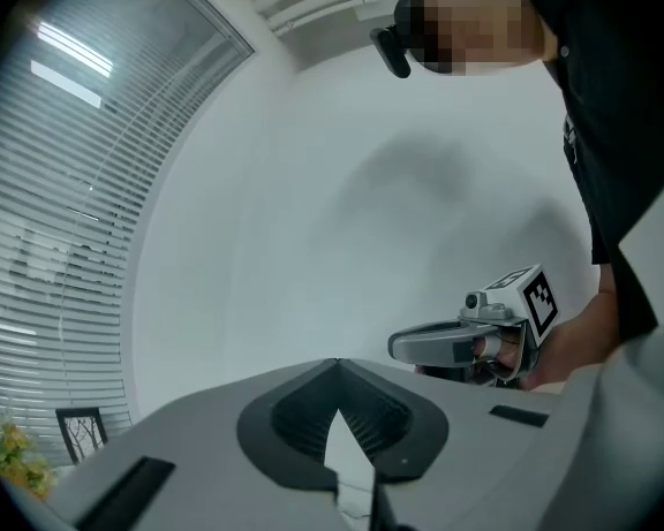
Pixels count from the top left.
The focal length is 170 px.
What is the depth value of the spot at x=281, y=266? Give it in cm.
about 48.0 centimetres
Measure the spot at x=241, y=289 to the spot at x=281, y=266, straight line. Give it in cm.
about 18.3 centimetres
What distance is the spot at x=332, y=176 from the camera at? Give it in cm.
about 48.4 centimetres
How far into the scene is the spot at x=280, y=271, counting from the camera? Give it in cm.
about 47.8 centimetres
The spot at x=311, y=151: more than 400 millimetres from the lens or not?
yes
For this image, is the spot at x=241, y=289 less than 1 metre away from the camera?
yes
